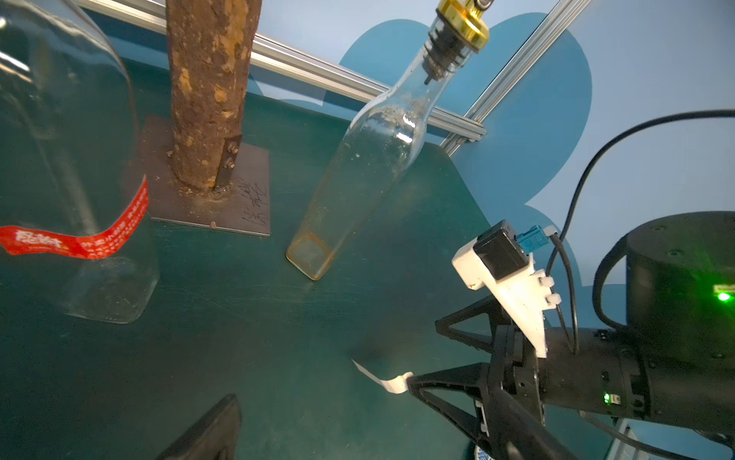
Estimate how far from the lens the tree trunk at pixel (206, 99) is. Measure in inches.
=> 8.2 inches.
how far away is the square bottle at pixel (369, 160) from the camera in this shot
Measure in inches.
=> 7.6 inches.
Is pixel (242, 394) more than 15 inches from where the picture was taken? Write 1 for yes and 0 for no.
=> 0
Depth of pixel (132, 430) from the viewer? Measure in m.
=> 0.183 metres.
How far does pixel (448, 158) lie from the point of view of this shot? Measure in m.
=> 0.698 metres.
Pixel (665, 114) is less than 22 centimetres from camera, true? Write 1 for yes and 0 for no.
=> 0
